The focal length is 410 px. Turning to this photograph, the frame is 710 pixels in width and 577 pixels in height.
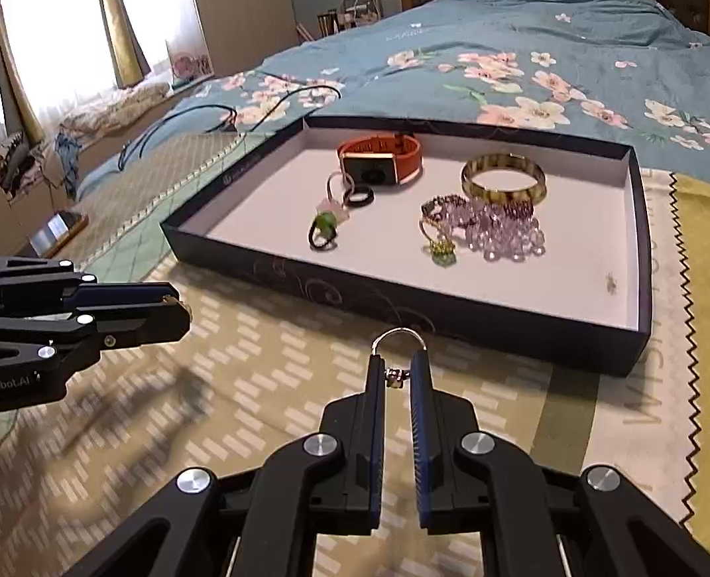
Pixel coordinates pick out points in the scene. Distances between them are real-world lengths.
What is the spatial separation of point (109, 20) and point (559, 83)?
2.510m

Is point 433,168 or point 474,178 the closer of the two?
point 474,178

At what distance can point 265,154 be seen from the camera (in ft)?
1.116

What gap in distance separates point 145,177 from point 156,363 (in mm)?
303

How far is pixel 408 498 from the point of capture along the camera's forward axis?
140mm

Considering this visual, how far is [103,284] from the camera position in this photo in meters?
0.176

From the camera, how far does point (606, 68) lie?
731mm

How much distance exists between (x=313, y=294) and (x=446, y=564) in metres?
0.148

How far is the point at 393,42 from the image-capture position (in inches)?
38.38

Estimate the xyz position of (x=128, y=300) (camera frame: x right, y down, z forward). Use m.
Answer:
(-0.112, 0.007, 0.179)

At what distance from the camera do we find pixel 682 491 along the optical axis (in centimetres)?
10.6

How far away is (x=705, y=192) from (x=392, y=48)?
35.97 inches

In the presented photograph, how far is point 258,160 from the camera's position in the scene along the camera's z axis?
1.094 feet

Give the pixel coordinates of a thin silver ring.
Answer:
(400, 338)

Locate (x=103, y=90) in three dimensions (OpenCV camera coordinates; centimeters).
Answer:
(-161.1, -118.8, 196.7)

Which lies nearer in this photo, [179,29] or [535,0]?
[535,0]

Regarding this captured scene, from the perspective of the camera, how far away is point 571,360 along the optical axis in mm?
159
